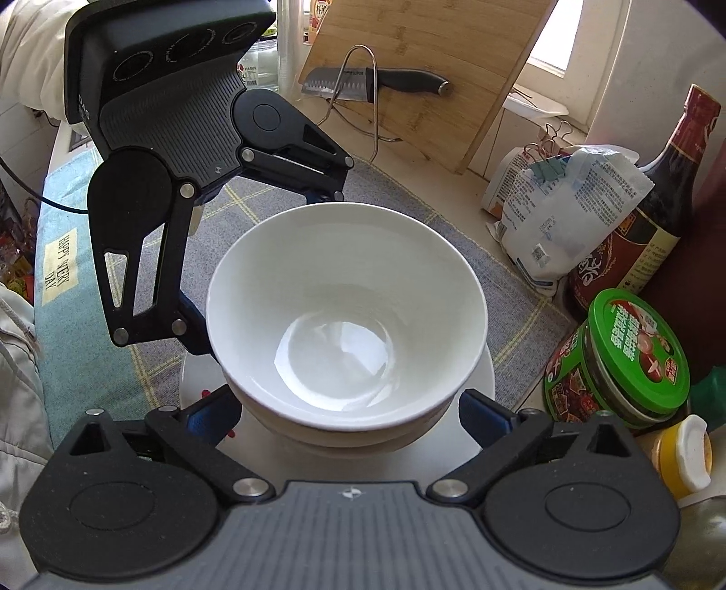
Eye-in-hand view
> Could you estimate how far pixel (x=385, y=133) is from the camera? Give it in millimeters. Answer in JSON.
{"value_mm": 377}
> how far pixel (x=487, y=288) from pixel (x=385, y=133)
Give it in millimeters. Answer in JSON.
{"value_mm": 234}
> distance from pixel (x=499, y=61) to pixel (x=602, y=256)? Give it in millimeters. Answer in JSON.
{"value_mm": 204}
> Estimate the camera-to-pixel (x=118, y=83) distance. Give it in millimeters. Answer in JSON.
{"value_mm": 83}
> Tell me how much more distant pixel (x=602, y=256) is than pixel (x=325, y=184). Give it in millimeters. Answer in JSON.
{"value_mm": 31}
